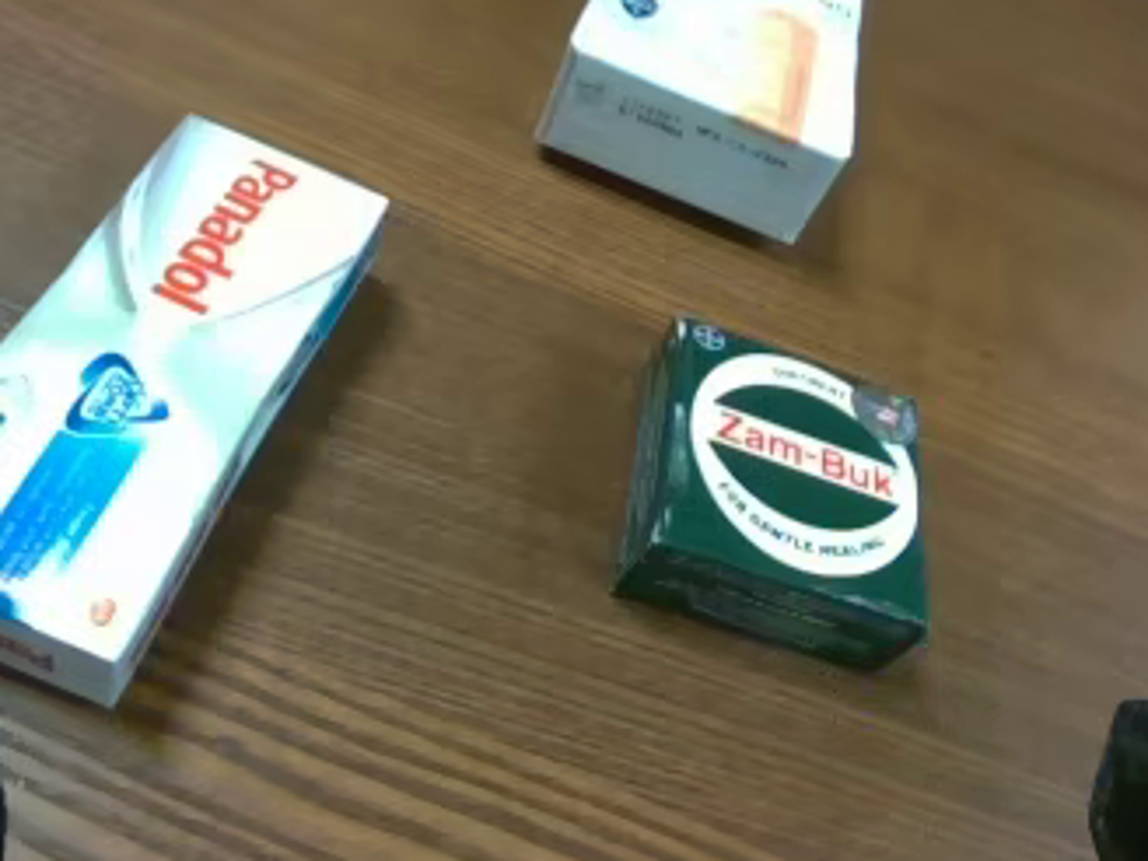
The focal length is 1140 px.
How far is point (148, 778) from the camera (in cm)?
19.2
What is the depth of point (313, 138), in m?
0.29
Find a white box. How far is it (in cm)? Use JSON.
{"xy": [19, 540], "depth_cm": 18.3}
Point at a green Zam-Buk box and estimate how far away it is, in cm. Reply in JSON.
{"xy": [775, 533], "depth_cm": 23.2}
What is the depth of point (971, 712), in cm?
25.1
